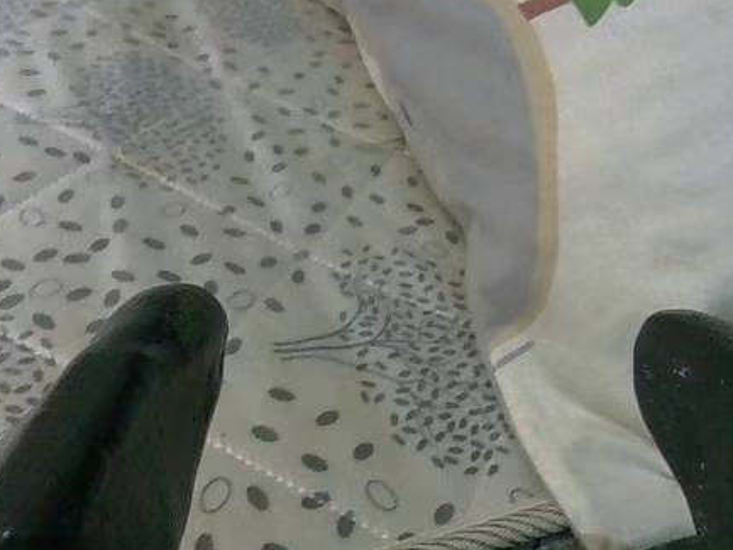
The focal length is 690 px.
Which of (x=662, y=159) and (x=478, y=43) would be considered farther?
(x=478, y=43)

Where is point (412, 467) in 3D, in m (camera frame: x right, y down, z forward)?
(0.015, 0.063, 0.223)

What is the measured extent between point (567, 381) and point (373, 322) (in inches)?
2.99

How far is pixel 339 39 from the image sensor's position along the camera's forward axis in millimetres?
423

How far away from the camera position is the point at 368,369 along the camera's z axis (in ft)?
0.812

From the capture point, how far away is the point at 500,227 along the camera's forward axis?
259 millimetres

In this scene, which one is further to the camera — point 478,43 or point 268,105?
point 268,105

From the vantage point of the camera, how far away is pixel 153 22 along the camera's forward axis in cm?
39.4

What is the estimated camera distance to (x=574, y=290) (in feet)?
0.743

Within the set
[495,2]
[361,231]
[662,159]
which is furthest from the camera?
[361,231]

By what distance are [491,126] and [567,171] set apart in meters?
0.046

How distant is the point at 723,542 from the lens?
0.078m

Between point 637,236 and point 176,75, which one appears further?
point 176,75

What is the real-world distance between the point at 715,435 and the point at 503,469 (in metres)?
0.157

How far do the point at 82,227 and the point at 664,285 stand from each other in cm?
21.3

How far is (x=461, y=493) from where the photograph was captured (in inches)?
8.67

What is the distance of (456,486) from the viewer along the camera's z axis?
0.726ft

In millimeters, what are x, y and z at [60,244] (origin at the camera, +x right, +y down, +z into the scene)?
(-116, -11, 262)

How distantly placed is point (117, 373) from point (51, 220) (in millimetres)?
221

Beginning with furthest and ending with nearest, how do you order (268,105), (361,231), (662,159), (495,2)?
(268,105), (361,231), (495,2), (662,159)

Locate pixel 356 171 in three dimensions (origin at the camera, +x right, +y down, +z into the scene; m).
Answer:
(-0.005, -0.050, 0.331)

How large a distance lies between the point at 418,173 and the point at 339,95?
7.3 cm

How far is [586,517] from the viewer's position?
0.692 ft
